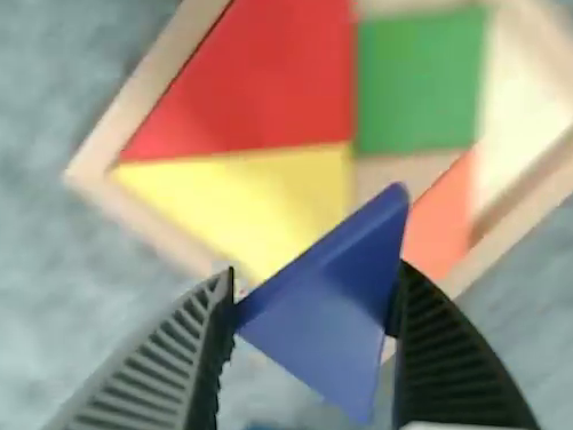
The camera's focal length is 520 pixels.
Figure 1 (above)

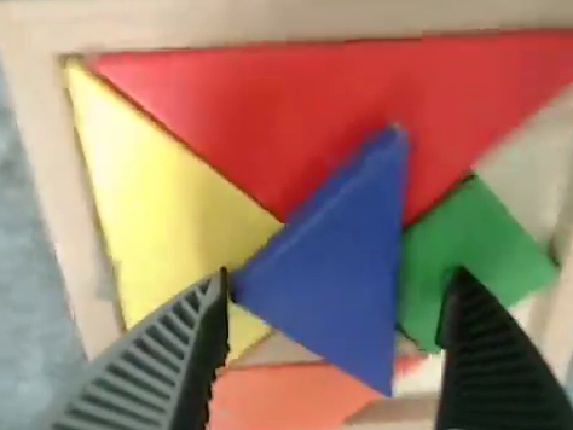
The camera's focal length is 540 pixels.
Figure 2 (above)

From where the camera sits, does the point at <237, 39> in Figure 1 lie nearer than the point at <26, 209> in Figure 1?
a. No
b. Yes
b.
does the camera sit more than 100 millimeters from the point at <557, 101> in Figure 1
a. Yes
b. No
a.
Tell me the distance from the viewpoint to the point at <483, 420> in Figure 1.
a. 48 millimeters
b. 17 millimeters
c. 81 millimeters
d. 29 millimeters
c.
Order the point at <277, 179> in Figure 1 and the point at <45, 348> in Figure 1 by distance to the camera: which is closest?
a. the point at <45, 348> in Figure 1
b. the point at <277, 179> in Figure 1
b.
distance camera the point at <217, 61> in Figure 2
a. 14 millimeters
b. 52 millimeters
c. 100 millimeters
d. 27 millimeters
c.
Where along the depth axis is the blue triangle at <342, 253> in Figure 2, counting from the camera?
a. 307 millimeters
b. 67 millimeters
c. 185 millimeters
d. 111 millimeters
d.
